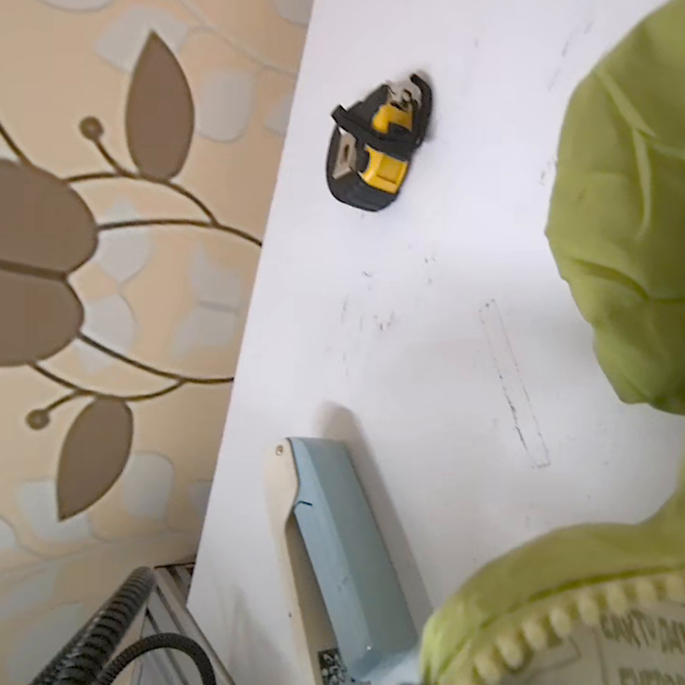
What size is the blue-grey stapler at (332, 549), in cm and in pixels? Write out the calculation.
Real size ≈ 13.9 cm
Edges: (301, 438), (369, 680)
Size in the image = √((369 - 301)² + (680 - 438)²) = 251 px
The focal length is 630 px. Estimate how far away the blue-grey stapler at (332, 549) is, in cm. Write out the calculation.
Depth = focal length × real size / size in the image = 630 × 13.9 / 251 = 34.9 cm
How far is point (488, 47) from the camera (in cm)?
36.7
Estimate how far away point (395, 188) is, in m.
0.405
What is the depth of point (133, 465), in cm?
60.5
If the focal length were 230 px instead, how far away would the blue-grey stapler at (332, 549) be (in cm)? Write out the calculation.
Depth = focal length × real size / size in the image = 230 × 13.9 / 251 = 12.7 cm
